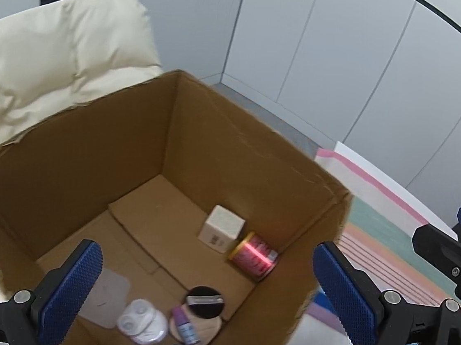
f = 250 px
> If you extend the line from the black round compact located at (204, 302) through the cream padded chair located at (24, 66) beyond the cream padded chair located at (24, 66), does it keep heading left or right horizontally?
Left.
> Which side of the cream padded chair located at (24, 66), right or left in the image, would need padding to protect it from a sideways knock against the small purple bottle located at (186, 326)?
Right.
